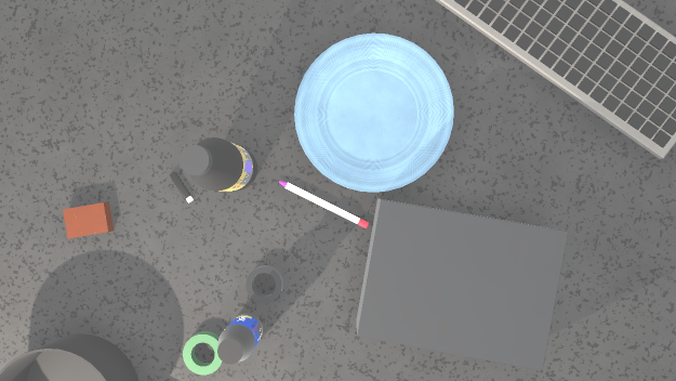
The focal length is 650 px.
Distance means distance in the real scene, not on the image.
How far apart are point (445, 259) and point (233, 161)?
10.61 inches

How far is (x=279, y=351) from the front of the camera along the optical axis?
86.5 cm

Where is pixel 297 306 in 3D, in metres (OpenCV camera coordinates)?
(-0.054, 0.156, 0.865)

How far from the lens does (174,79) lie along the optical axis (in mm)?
869

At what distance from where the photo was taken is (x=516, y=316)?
0.762 meters

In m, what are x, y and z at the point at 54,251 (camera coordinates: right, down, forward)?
(-0.390, 0.084, 0.872)

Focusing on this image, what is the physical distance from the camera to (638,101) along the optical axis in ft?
2.758

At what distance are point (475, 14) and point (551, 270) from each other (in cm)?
33.3

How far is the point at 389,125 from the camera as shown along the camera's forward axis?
2.820ft

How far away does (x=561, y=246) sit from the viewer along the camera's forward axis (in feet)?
2.498

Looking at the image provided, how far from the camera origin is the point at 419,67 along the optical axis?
84.8 centimetres

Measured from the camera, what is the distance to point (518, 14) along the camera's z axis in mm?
844

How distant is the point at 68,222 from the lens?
85.1 cm

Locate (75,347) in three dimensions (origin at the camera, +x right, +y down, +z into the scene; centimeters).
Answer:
(-33.0, 19.8, 79.6)
